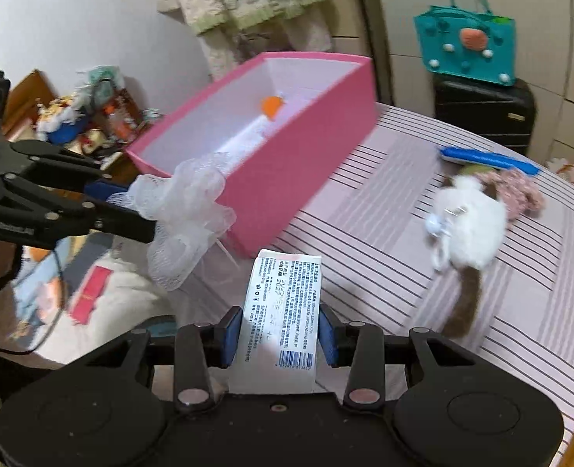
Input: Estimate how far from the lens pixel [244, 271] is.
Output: 30.4 cm
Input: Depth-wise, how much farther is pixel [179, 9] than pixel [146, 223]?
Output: 93.4 cm
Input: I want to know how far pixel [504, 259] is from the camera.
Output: 23.0 cm
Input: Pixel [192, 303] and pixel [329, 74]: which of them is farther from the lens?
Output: pixel [329, 74]
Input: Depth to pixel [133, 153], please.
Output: 33.9 cm
